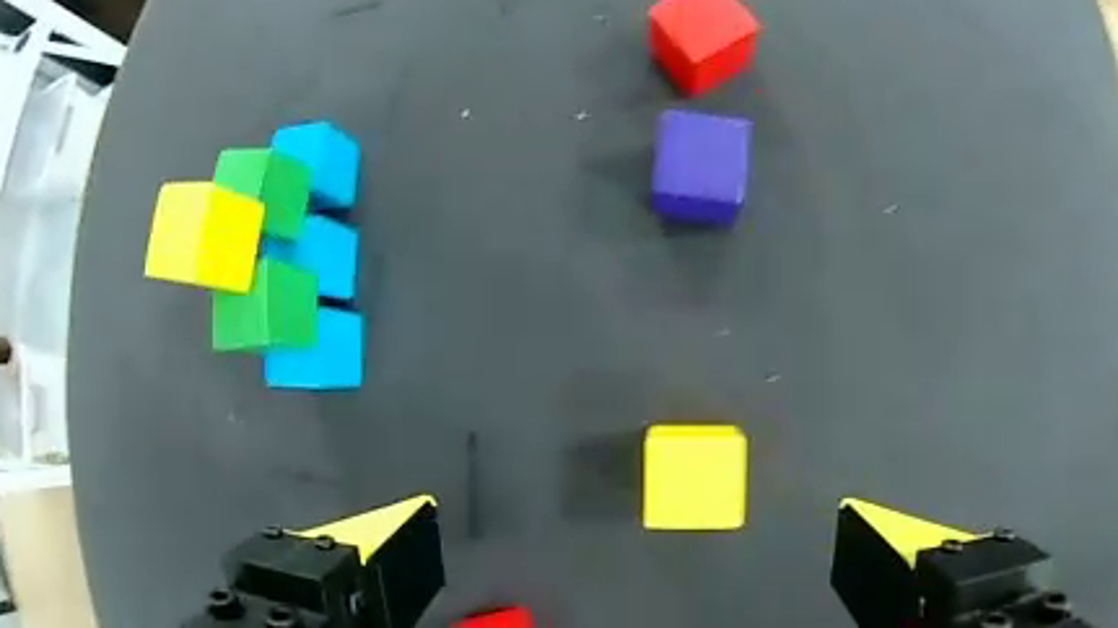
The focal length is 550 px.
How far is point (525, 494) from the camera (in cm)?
19.6
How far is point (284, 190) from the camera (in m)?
0.167
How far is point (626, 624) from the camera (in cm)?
18.7
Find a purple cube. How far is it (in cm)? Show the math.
Pixel: (699, 185)
Opposite edges: (654, 162), (747, 173)
Size in pixels = √((747 - 654)² + (173 - 162)²) = 94 px
Real size ≈ 3.1 cm
Depth = focal length · real size / size in pixels = 550 · 3.1 / 94 = 18.1 cm
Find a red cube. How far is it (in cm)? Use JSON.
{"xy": [704, 35], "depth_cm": 17.9}
